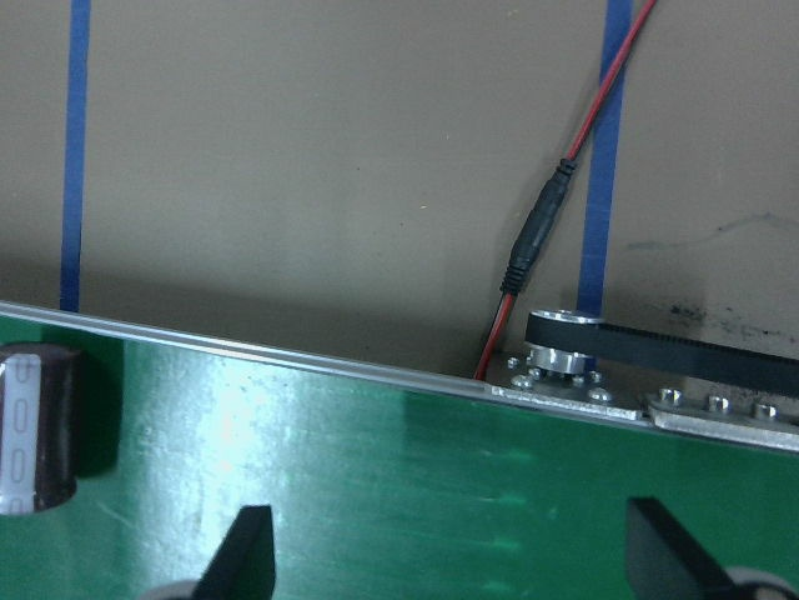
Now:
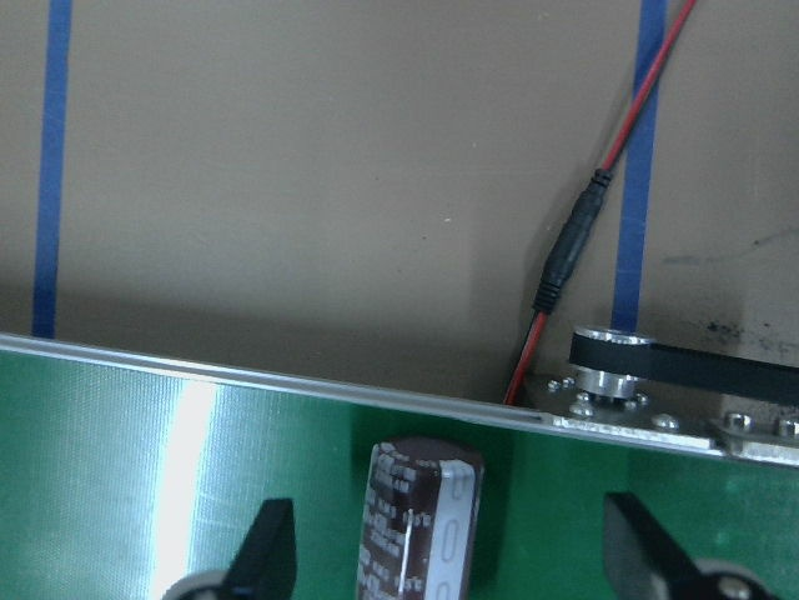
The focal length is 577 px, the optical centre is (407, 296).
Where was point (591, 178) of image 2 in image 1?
[556, 167]
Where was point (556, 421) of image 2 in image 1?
[494, 391]
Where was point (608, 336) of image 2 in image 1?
[558, 316]
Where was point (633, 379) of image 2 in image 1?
[581, 356]
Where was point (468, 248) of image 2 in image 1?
[442, 233]
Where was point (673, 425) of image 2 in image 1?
[606, 398]
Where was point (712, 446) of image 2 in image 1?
[638, 418]
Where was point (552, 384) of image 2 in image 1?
[511, 360]
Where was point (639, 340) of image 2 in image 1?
[587, 320]
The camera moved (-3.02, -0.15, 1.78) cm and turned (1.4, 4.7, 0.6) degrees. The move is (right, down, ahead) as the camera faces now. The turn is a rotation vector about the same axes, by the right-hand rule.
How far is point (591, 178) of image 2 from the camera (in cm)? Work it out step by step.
Same point in image 1: (556, 167)
Lens distortion: small
Corrected for the turn = (556, 167) rotated by (-1.4, -4.7, -0.6) degrees = (505, 183)
Parallax in x = 505 - 591 = -86 px
Pixels from centre = 505 - 407 = 98 px
Depth = (focal length · move right - pixels from centre · move ahead) / parallax = (577 · (-3.02) - 98 · 1.78) / (-86) = (-1742.54 - 174.44) / (-86) = -1916.98 / (-86) = 22.3 cm
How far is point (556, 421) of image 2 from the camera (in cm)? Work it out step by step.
Same point in image 1: (494, 391)
Lens distortion: small
Corrected for the turn = (494, 391) rotated by (-1.4, -4.7, -0.6) degrees = (447, 404)
Parallax in x = 447 - 556 = -109 px
Pixels from centre = 447 - 407 = 40 px
Depth = (focal length · move right - pixels from centre · move ahead) / parallax = (577 · (-3.02) - 40 · 1.78) / (-109) = (-1742.54 - 71.2) / (-109) = -1813.74 / (-109) = 16.6 cm
